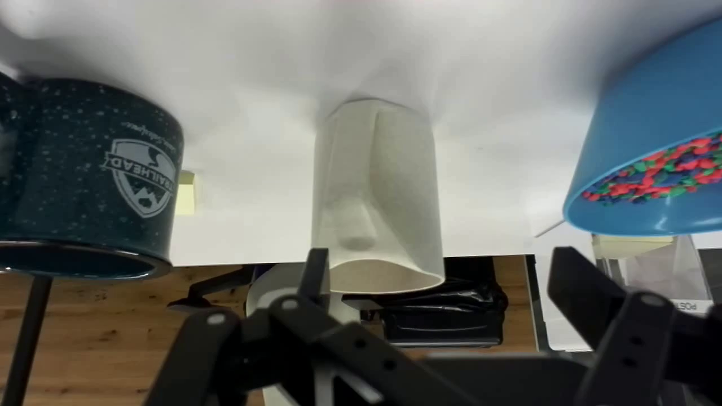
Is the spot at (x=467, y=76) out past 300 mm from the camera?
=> no
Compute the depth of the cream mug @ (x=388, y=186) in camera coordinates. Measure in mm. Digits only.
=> 205
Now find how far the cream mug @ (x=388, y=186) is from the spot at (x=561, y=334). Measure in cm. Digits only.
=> 36.1
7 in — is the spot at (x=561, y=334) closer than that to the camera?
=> no
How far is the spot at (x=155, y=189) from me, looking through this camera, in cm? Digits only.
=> 23.3
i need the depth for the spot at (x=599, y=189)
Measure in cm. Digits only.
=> 24.4
